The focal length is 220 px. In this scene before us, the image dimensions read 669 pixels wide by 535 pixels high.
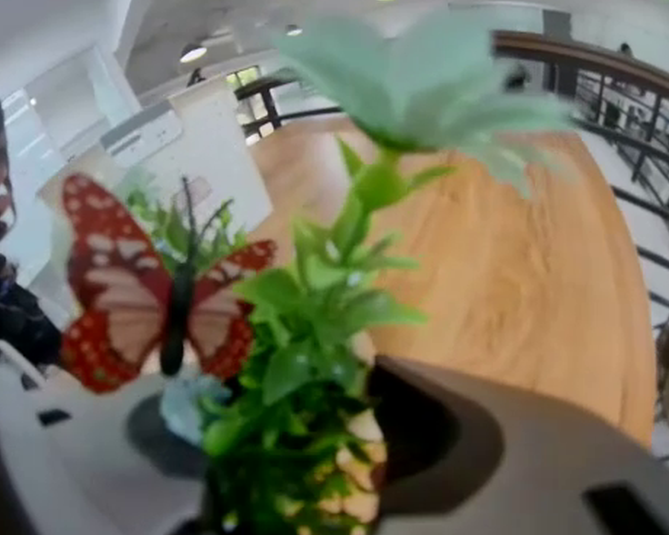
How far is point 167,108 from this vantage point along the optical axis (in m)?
0.147

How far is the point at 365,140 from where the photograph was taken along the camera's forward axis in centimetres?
46.8

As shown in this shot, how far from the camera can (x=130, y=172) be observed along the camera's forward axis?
0.149m

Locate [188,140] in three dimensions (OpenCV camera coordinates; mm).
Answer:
(-157, -138, 182)

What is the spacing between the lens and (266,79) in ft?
2.713

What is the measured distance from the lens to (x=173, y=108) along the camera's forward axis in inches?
5.96

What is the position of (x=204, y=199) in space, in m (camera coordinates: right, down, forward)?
(-0.161, -0.083, 0.234)

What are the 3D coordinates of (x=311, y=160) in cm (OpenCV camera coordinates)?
(-4.8, -24.5, 46.1)

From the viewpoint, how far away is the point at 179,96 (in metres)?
0.149

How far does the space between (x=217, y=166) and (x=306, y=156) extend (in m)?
0.312

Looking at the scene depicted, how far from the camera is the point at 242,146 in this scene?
9.42 inches

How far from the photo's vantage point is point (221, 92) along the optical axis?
0.180 metres

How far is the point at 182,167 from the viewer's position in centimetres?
19.3
